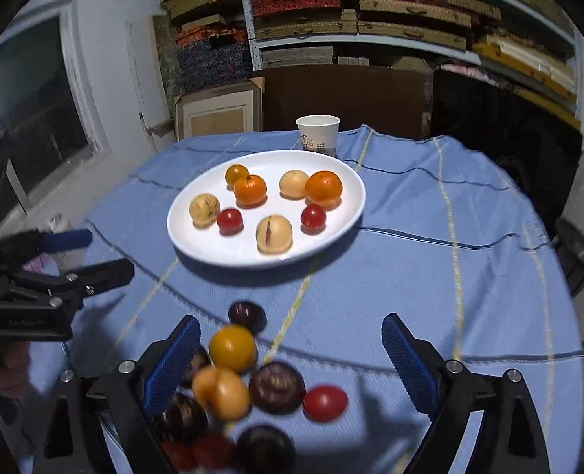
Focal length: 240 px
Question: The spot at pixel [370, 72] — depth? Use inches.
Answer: 36.5 in

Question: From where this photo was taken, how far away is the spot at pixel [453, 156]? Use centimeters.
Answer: 39.9 cm

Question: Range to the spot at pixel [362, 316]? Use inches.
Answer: 8.0 in

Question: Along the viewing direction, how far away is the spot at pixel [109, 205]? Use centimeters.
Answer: 40.9 cm

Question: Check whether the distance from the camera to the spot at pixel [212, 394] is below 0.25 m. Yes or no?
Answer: Yes

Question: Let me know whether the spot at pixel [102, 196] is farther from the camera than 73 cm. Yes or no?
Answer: Yes

